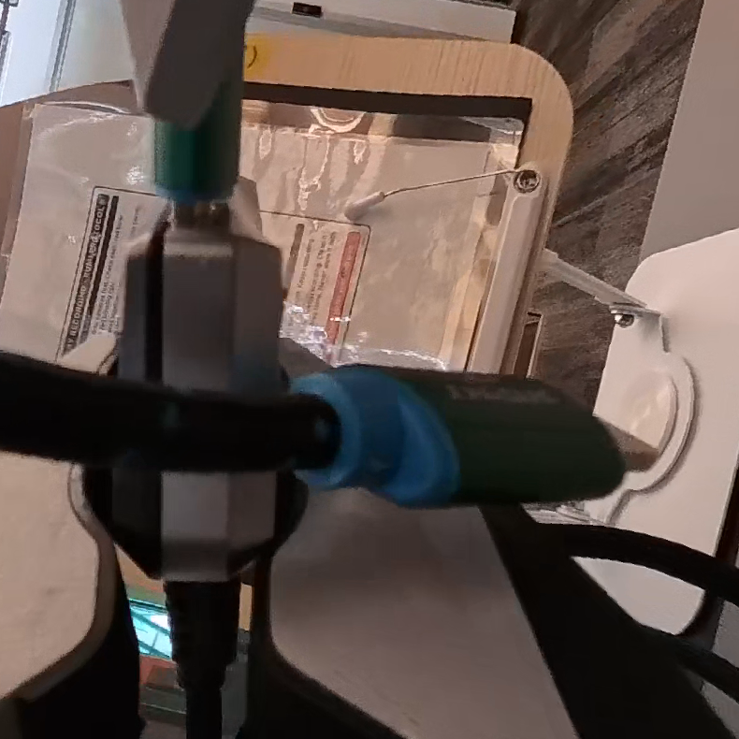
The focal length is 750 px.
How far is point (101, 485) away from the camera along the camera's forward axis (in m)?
0.090

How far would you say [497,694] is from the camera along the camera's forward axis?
0.238ft

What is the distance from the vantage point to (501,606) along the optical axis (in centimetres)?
8.2

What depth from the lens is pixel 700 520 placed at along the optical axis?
0.440m

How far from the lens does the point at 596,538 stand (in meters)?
0.161

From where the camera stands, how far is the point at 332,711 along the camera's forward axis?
6.8 centimetres

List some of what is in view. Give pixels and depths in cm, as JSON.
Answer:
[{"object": "blue collar", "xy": [393, 437], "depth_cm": 7.5}, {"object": "dark HDMI switch", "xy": [196, 308], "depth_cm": 7.6}, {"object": "loose plug", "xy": [470, 438], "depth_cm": 7.8}]
